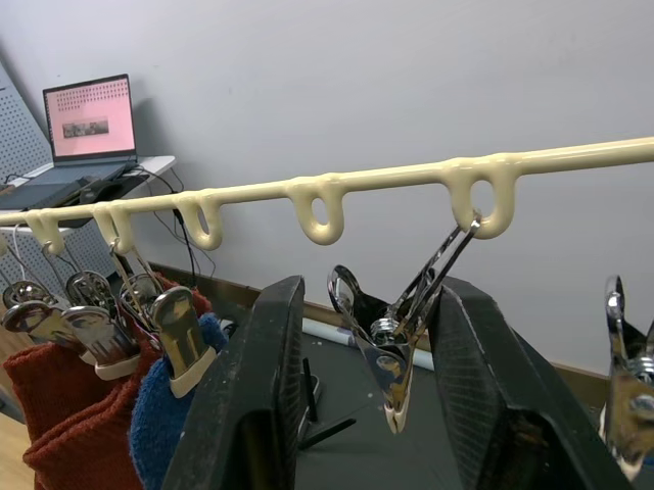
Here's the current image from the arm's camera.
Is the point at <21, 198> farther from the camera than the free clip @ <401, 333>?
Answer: Yes
